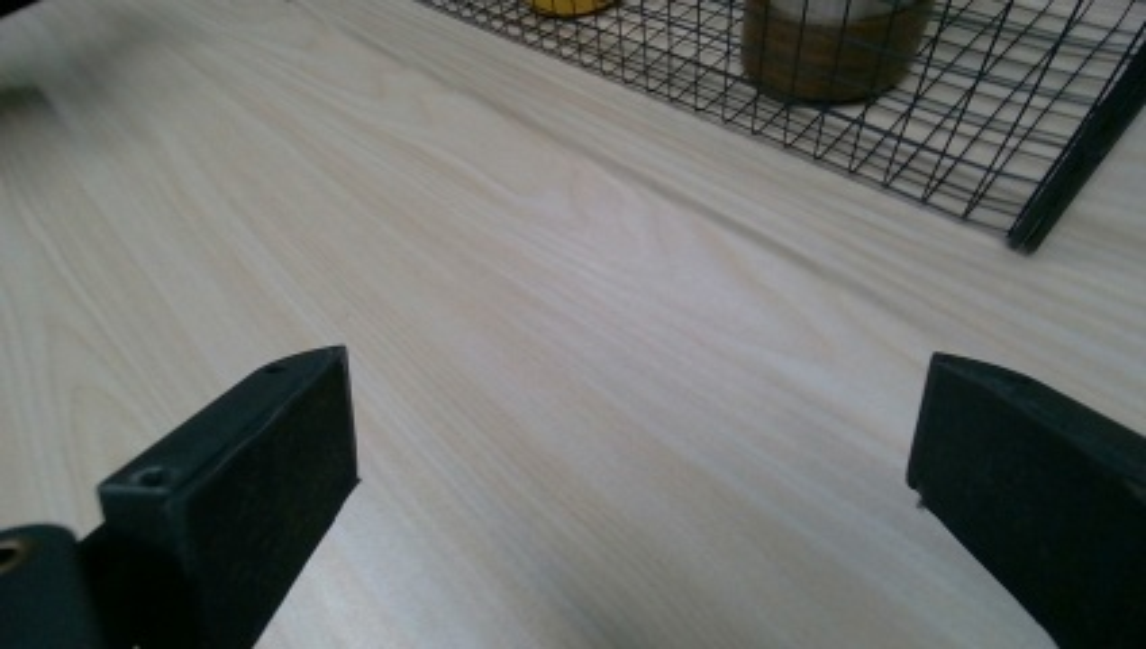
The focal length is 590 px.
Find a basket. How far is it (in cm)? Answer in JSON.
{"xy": [1068, 163], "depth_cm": 15.3}
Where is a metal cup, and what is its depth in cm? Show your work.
Pixel: (828, 44)
Opposite edges: (741, 51), (914, 51)
Size in pixels = 914 - 741 = 173 px
Real size: about 6.3 cm
Distance = focal length * real size / size in pixels = 590 * 6.3 / 173 = 21.5 cm
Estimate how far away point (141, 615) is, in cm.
5.7
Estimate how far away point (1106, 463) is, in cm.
6.2
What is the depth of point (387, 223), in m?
0.23
